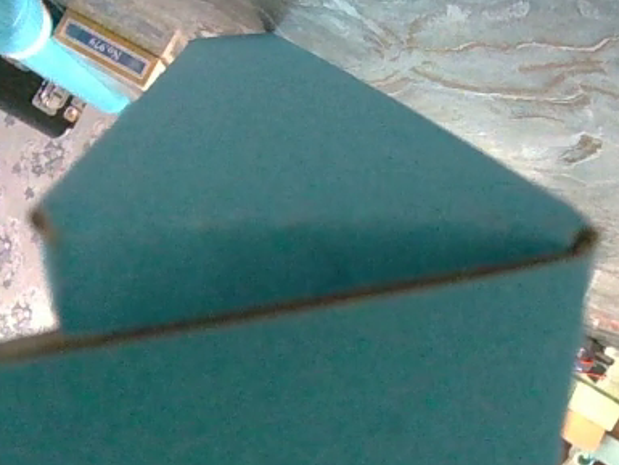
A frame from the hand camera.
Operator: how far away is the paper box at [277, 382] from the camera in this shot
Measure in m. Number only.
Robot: 0.045
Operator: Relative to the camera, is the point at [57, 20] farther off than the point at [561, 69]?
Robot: Yes
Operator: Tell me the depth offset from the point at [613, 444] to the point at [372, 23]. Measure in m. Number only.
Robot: -0.741
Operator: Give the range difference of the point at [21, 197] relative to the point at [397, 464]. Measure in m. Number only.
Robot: 0.723
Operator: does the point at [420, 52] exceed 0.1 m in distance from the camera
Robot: Yes
